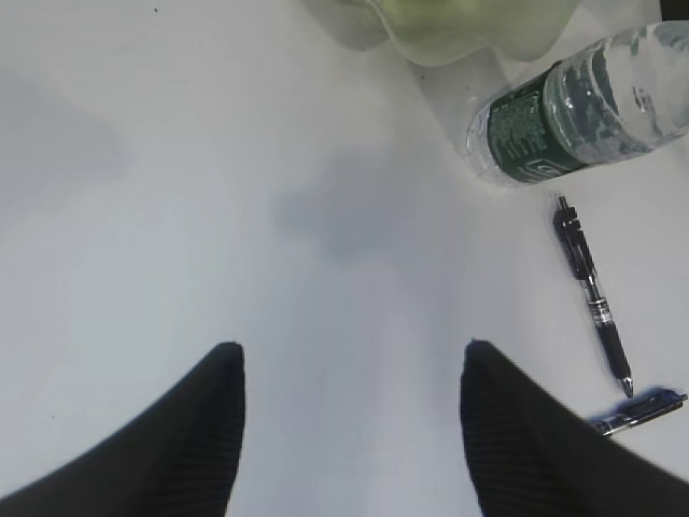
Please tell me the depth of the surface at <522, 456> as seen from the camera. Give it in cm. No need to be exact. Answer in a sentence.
Seen from the camera, the surface at <522, 456> lies at a depth of 9 cm.

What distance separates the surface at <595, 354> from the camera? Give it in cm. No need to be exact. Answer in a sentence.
The surface at <595, 354> appears at a camera distance of 37 cm.

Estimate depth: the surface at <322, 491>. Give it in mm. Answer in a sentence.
The surface at <322, 491> has a depth from the camera of 302 mm.

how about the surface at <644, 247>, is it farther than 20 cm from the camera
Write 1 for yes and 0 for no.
1

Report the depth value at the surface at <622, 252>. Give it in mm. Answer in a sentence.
The camera is separated from the surface at <622, 252> by 384 mm.

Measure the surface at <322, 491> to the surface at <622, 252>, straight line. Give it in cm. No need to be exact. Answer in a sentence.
A string stretched from the surface at <322, 491> to the surface at <622, 252> would measure 26 cm.

